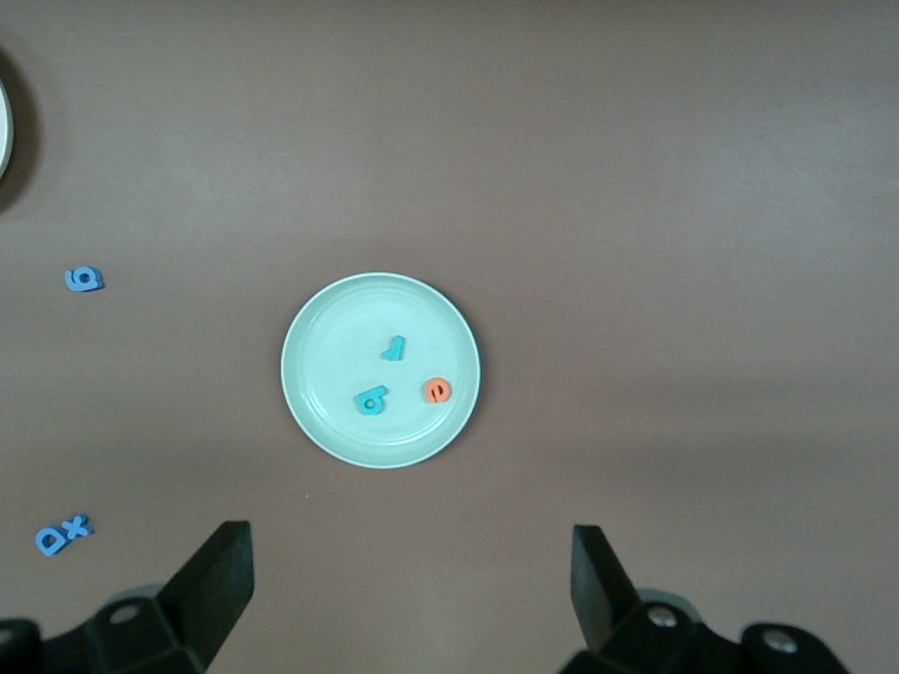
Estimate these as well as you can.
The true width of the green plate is 0.20 meters.
